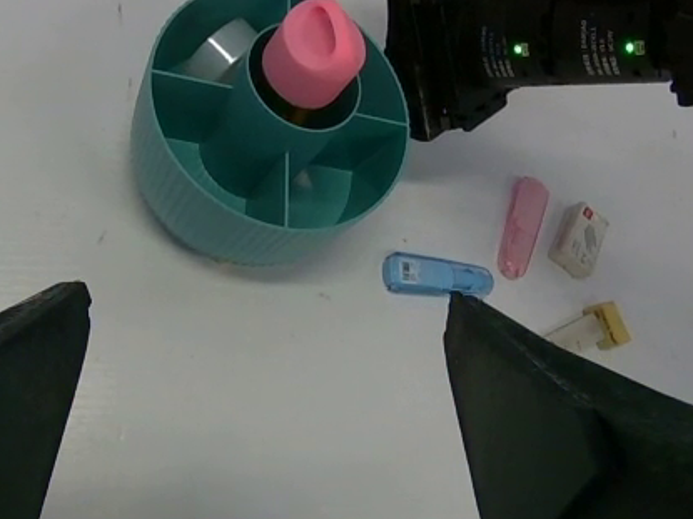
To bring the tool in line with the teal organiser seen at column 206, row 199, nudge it left.
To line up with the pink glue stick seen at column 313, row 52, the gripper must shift right.
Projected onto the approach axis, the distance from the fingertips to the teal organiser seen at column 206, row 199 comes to 0.13 m.
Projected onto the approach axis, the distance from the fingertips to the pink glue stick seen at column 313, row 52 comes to 0.17 m.
